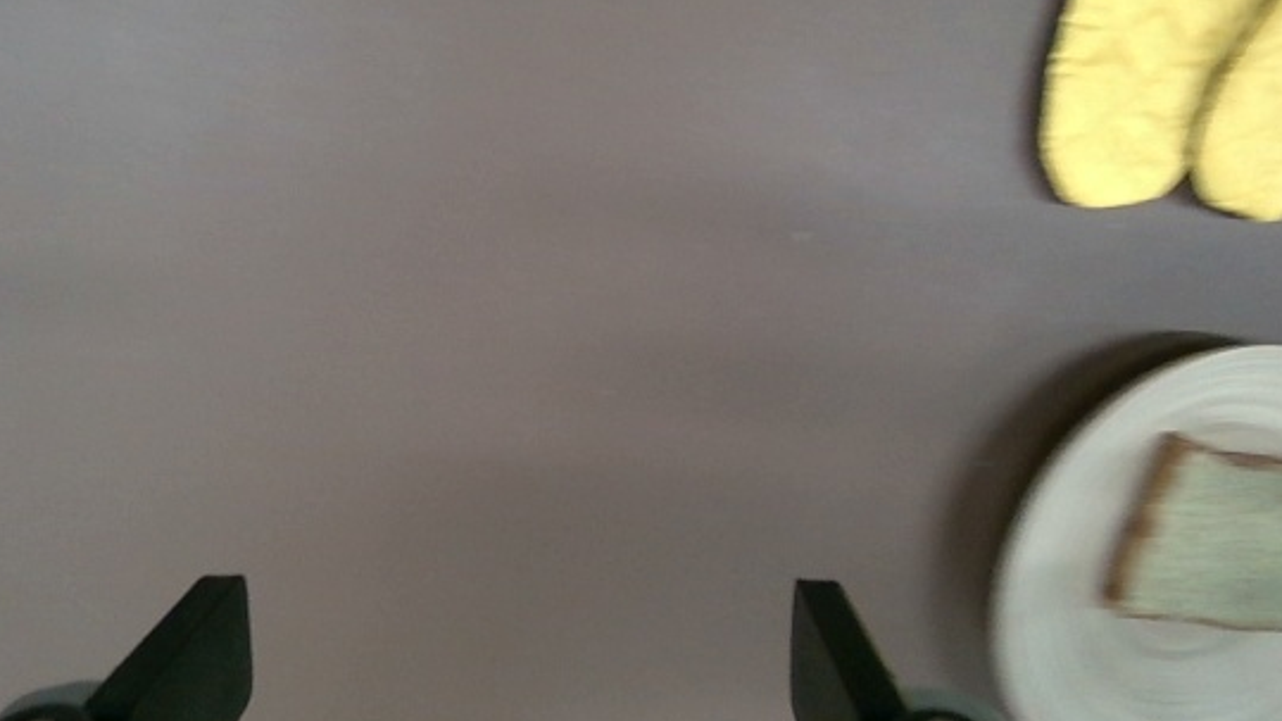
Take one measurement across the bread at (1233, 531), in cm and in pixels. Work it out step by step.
Physical span ~ 11.4 cm
Endpoints: (1210, 625), (1254, 454)
Span in the image = sqrt((1254 - 1210)**2 + (625 - 454)**2) = 177 px
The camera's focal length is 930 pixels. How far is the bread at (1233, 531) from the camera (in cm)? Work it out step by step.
Depth = focal length * physical span / span in the image = 930 * 11.4 / 177 = 59.9 cm
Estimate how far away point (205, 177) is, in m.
0.475
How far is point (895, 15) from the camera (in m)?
0.507
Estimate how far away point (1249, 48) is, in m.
0.512
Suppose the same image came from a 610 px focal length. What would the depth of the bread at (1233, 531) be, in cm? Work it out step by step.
Depth = focal length * physical span / span in the image = 610 * 11.4 / 177 = 39.3 cm
